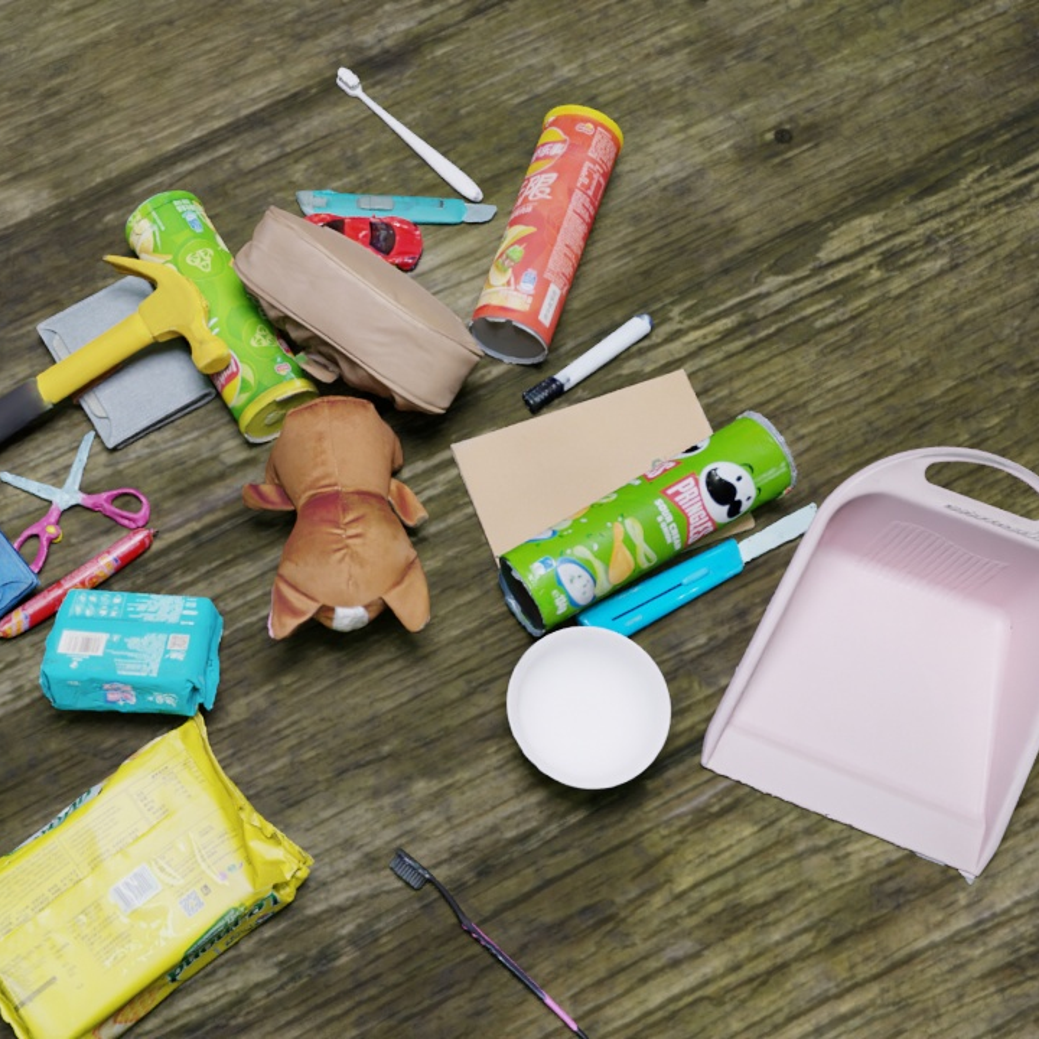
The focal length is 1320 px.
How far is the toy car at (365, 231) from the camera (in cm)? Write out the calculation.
Edges: (309, 215), (414, 271)
True size across the line of sight ≈ 10.2 cm
Size in pixels = sqrt((414 - 309)^2 + (271 - 215)^2) = 119 px
Depth = focal length * true size / size in pixels = 1320 * 10.2 / 119 = 113.1 cm
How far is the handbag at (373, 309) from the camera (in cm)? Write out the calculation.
Edges: (241, 247), (457, 393)
True size across the line of sight ≈ 20.6 cm
Size in pixels = sqrt((457 - 241)^2 + (393 - 247)^2) = 261 px
Depth = focal length * true size / size in pixels = 1320 * 20.6 / 261 = 104.2 cm
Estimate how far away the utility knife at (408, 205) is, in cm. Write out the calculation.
Edges: (298, 203), (494, 214)
True size across the line of sight ≈ 17.2 cm
Size in pixels = sqrt((494 - 298)^2 + (214 - 203)^2) = 196 px
Depth = focal length * true size / size in pixels = 1320 * 17.2 / 196 = 115.8 cm
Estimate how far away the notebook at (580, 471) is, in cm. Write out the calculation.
Edges: (470, 502), (704, 411)
True size across the line of sight ≈ 20.3 cm
Size in pixels = sqrt((704 - 470)^2 + (502 - 411)^2) = 251 px
Depth = focal length * true size / size in pixels = 1320 * 20.3 / 251 = 106.8 cm
